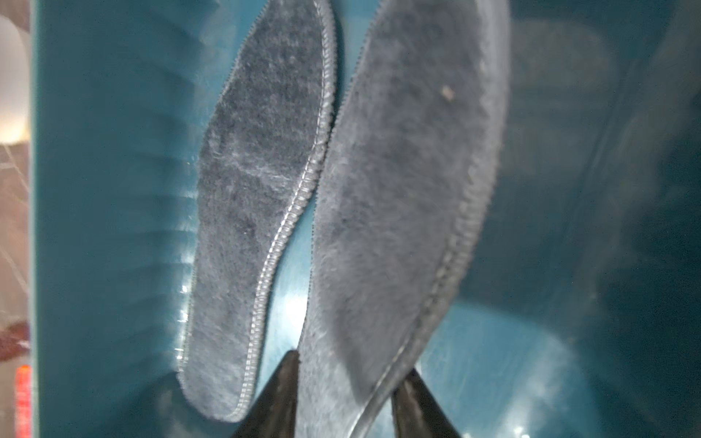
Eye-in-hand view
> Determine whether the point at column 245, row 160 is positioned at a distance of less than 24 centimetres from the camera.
yes
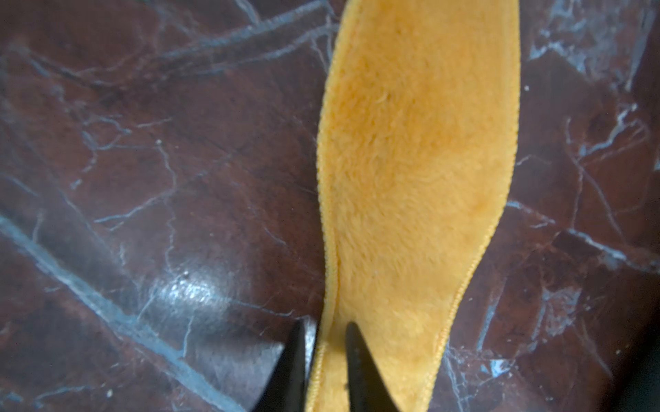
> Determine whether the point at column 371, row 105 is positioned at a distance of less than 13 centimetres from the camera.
yes
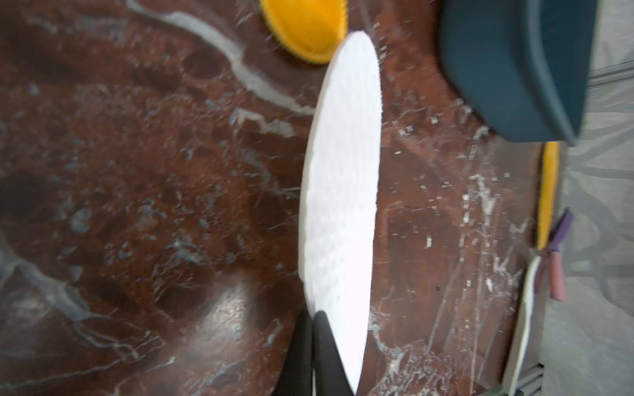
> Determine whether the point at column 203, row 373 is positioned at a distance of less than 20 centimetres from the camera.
yes
